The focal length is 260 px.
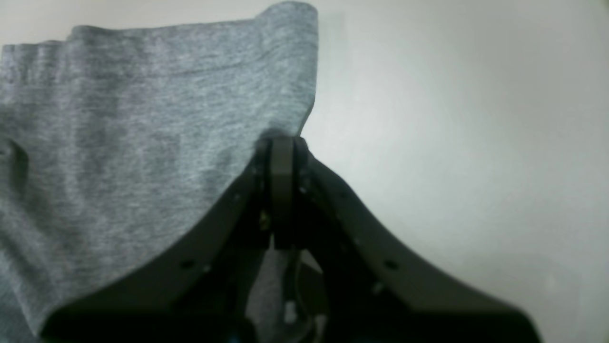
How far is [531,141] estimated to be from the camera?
10.4 centimetres

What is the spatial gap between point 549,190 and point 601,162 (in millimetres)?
23

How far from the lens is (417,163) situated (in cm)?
10.8

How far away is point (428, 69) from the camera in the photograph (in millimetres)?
106

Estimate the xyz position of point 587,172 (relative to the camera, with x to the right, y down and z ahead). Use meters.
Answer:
(0.114, 0.000, 0.103)

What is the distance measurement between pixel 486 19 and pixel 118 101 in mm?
169

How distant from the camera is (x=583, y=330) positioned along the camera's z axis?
10.7 cm

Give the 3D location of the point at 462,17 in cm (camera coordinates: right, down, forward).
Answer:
(6.4, -6.2, 10.4)

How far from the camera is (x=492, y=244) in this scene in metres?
0.11

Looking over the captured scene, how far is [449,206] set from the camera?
4.22 inches

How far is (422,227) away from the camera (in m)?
0.11

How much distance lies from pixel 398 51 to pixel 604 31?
81 mm

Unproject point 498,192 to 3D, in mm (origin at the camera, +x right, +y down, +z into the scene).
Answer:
(79, 8, 106)

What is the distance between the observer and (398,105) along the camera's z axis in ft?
0.35

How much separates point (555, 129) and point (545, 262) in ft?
0.18

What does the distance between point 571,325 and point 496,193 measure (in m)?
0.07

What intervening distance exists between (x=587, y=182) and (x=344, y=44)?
4.46 inches

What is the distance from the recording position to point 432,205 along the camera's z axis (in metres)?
0.11
